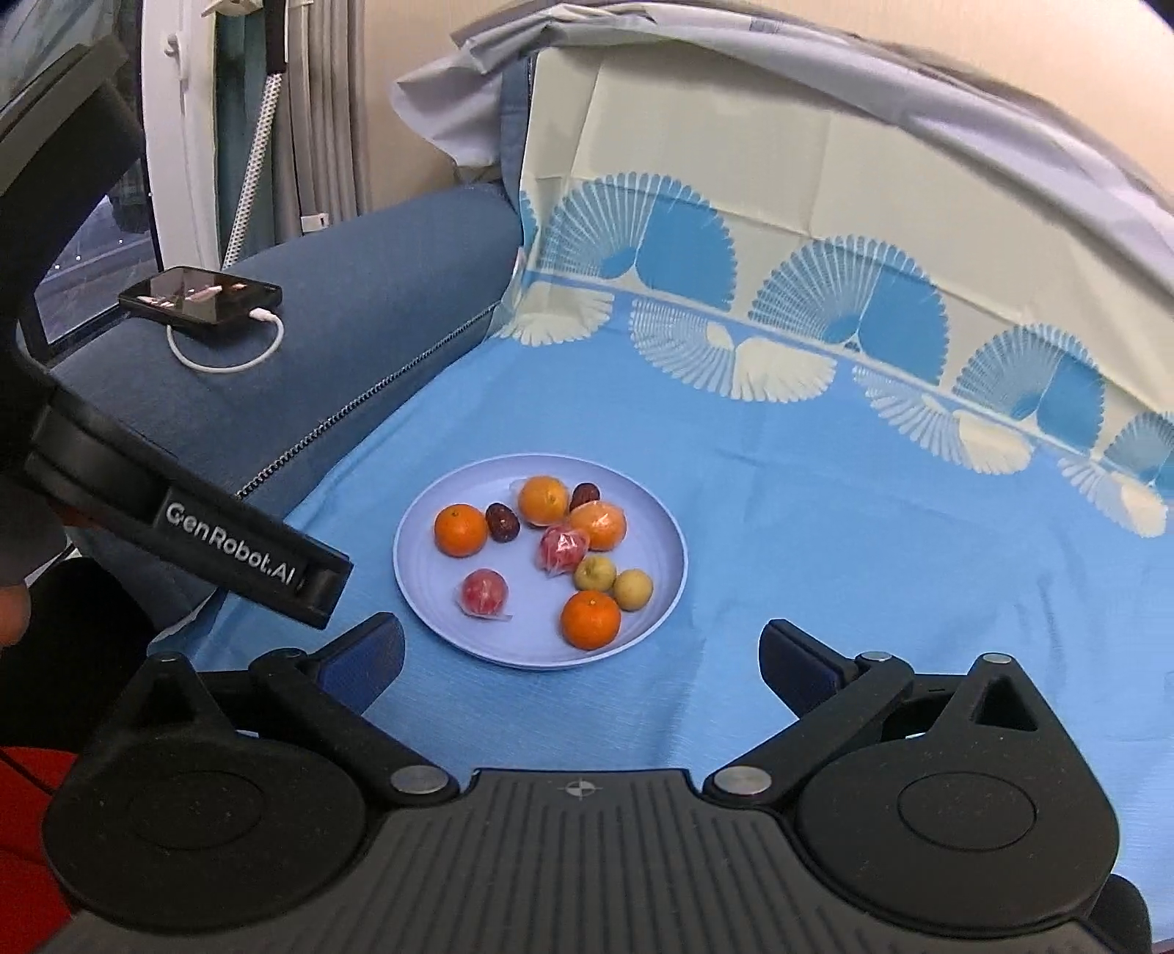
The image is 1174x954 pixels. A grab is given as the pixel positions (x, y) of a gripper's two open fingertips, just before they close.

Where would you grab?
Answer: [[563, 597], [689, 616]]

